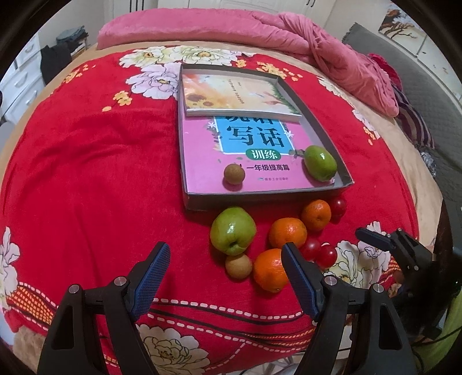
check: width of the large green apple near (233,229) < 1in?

no

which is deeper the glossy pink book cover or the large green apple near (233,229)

the glossy pink book cover

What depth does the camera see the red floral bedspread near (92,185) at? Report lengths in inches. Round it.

7in

